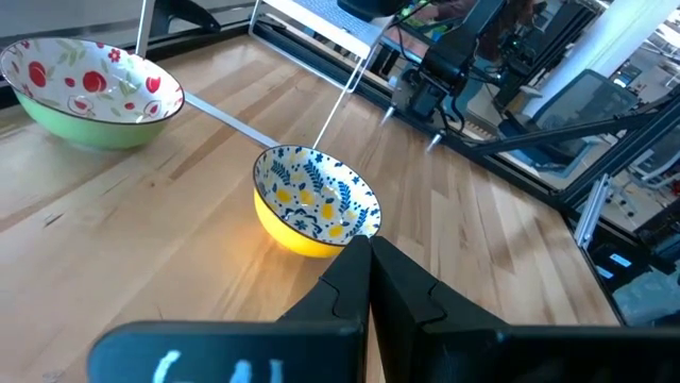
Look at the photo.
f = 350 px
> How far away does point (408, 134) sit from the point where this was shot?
The camera is 25.7 in from point (408, 134).
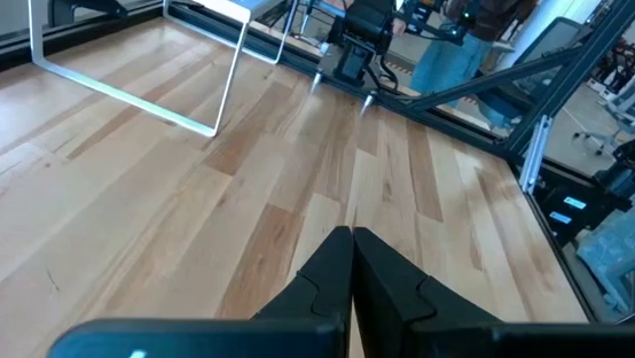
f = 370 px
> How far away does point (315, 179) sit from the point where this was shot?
The camera is 18.2 in from point (315, 179).
